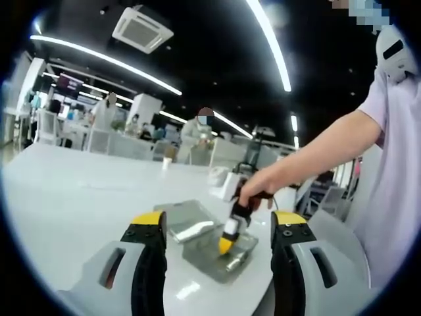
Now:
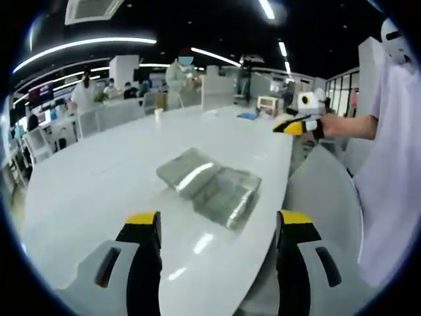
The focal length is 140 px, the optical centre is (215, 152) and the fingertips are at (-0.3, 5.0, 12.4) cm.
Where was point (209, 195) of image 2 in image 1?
[202, 247]
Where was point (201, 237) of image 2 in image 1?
[188, 284]
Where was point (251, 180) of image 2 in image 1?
[248, 240]
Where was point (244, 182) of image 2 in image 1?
[240, 241]
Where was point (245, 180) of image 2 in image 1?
[241, 239]
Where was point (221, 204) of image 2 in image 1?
[212, 257]
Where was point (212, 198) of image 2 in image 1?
[205, 250]
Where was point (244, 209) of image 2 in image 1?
[236, 267]
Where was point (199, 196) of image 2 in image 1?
[192, 244]
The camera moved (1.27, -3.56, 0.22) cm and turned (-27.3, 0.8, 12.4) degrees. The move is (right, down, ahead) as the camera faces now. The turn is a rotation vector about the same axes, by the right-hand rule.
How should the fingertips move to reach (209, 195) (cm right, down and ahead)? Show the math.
Same point in image 1: (202, 247)
Lens distortion: too large to triangulate
Estimated depth ≈ 33.5 cm
Right of the camera ≈ -1.5 cm
Down from the camera ≈ 10.7 cm
Offset = (right, down, depth) - fingertips = (-1.5, 10.7, 33.5) - (-0.3, 5.0, 12.4) = (-1.2, 5.7, 21.1) cm
Is that point where the fingertips would close? no
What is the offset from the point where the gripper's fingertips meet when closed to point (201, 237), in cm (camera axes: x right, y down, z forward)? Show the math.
Same point in image 1: (188, 284)
Lens distortion: too large to triangulate
Estimated depth ≈ 24.9 cm
Right of the camera ≈ -2.9 cm
Down from the camera ≈ 17.5 cm
Offset = (right, down, depth) - fingertips = (-2.9, 17.5, 24.9) - (-0.3, 5.0, 12.4) = (-2.6, 12.5, 12.5) cm
Is that point where the fingertips would close? no
